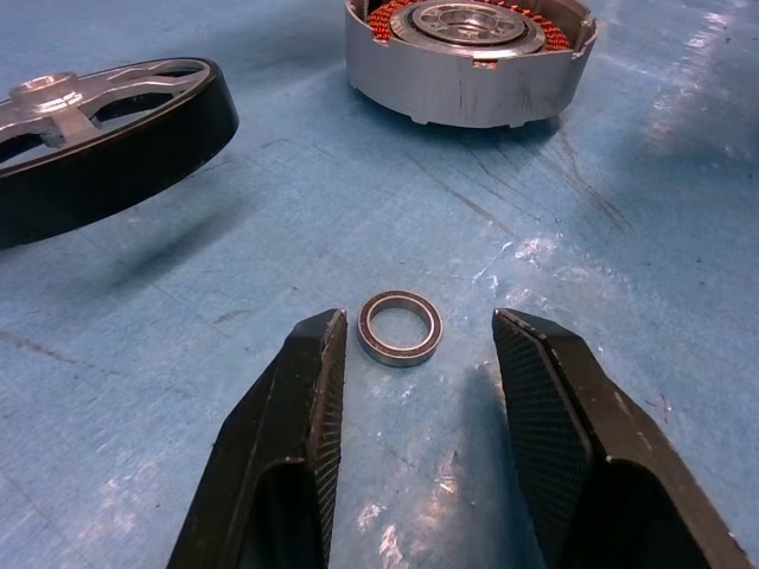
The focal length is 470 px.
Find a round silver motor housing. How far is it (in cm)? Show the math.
Location: (457, 88)
Edges: (348, 64), (585, 64)
Apparent span = 585 - 348 = 237 px
Physical span ~ 8.5 cm
Distance from the camera = focal length * physical span / apparent span = 470 * 8.5 / 237 = 16.9 cm
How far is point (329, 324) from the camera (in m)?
0.106
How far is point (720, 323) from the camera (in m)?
0.127
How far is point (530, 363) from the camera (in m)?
0.093
